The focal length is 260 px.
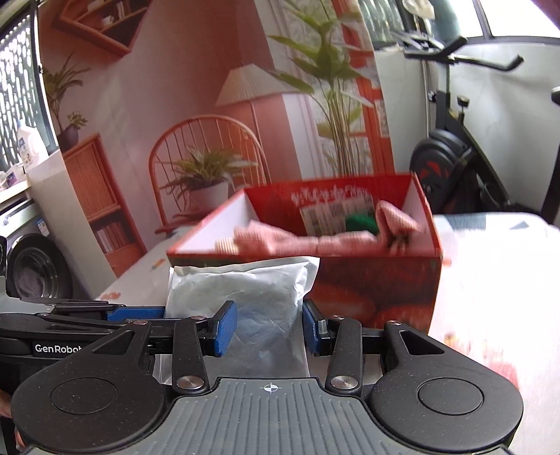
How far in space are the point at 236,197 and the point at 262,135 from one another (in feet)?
1.580

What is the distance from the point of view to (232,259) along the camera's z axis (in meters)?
0.272

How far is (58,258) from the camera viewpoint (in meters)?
1.131

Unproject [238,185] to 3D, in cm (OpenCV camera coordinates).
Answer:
(-10.1, -21.1, 91.9)

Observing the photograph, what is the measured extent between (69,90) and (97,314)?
3.230ft

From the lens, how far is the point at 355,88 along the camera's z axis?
785 millimetres

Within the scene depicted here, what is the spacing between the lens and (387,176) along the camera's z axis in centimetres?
37.0

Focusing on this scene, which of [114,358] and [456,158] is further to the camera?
[456,158]

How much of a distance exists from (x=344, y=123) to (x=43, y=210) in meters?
1.593

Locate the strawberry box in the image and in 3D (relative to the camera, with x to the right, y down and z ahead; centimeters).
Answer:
(377,290), at (10.0, 4.2, 22.0)

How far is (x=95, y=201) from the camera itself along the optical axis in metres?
0.851

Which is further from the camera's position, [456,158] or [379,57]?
[379,57]

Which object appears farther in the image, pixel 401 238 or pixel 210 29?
pixel 210 29

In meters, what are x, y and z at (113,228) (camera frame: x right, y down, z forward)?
(-0.606, -0.066, 0.909)

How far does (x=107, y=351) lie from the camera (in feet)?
0.227

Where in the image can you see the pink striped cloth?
(280, 239)

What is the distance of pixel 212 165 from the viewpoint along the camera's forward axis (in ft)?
2.860

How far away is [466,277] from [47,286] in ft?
5.636

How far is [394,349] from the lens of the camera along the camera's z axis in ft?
0.227
